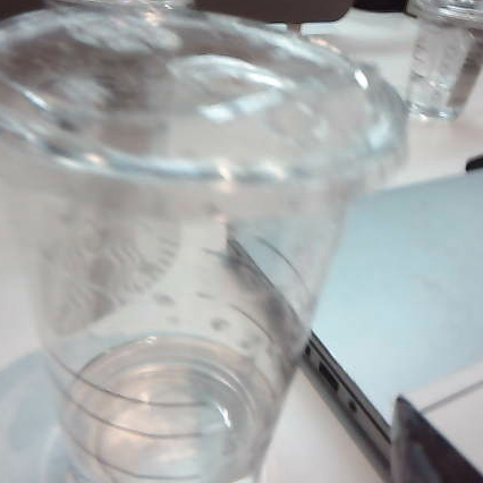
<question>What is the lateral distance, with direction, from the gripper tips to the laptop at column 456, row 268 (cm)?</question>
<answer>right 12.4 cm</answer>
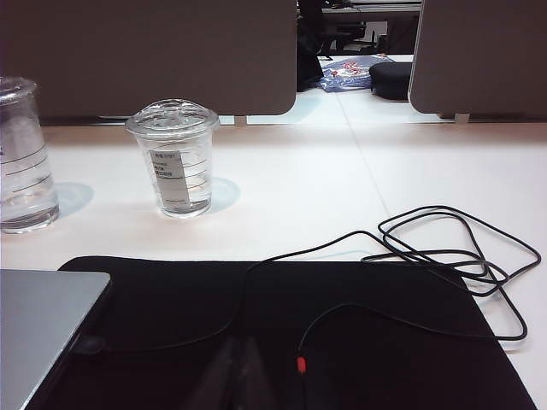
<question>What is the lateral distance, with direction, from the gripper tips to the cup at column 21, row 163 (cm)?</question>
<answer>left 25.3 cm</answer>
